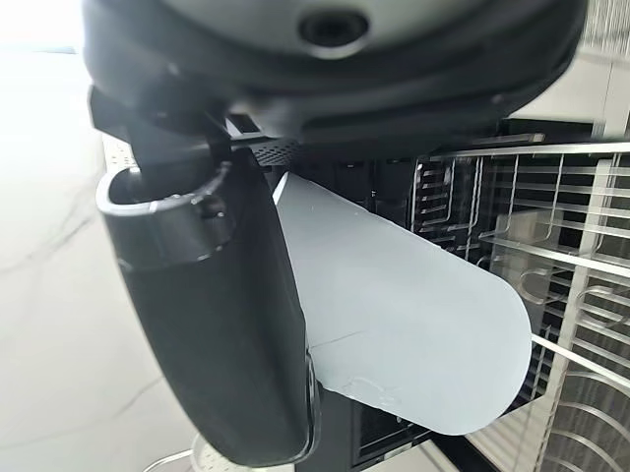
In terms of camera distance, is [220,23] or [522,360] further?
[522,360]

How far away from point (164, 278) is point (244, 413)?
0.04m

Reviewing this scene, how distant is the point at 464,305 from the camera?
0.396 feet

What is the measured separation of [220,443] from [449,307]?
0.09 m

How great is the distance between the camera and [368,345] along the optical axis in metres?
0.11

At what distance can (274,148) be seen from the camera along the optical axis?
0.07m

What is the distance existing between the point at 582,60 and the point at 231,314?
66.0 cm

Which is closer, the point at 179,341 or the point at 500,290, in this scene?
the point at 179,341

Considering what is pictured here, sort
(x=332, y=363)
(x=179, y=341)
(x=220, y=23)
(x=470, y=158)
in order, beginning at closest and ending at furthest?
(x=220, y=23) < (x=179, y=341) < (x=332, y=363) < (x=470, y=158)

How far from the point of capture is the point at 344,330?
108mm

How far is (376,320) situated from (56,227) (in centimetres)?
81.6

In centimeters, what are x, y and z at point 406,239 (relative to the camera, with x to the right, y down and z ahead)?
(3.6, -0.3, 12.0)

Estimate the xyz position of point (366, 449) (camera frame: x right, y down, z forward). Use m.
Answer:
(0.081, 0.330, 0.481)

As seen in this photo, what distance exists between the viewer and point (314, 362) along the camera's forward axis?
0.10 meters

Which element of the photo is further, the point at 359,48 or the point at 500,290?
the point at 500,290

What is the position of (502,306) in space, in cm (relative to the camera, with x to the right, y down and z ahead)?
(7.7, 2.5, 12.3)

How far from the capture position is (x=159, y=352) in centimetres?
6.3

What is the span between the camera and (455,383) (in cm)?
11.5

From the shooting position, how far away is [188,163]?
0.06m

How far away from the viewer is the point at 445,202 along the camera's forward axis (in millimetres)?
411

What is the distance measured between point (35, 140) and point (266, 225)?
2.682 feet

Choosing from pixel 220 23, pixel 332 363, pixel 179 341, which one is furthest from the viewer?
pixel 332 363

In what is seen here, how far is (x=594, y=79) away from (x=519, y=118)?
195 millimetres
